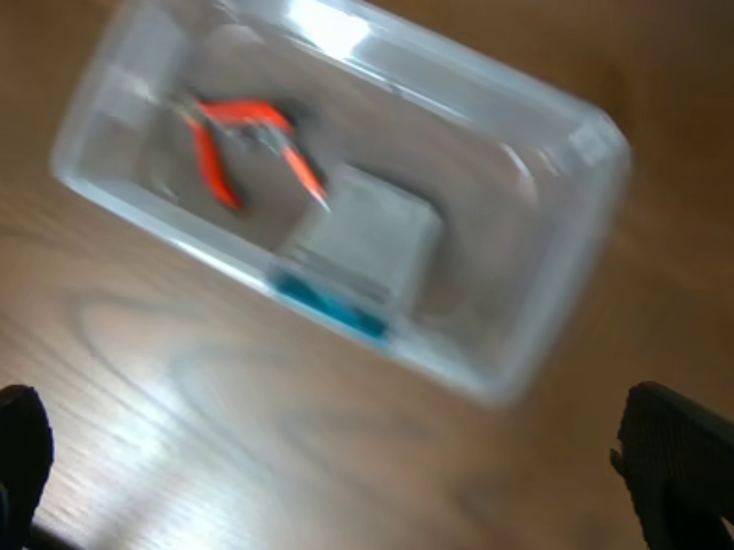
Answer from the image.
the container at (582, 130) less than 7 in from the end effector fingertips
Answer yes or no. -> no
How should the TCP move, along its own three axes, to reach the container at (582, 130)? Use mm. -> Move the gripper 161 mm right, 41 mm down and 297 mm forward.
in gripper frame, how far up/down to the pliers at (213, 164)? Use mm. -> The TCP, moving up or down in the gripper's frame to center on the pliers at (213, 164), needs to go 92 mm down.
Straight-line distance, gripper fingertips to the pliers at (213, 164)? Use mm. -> Estimated at 396 mm.
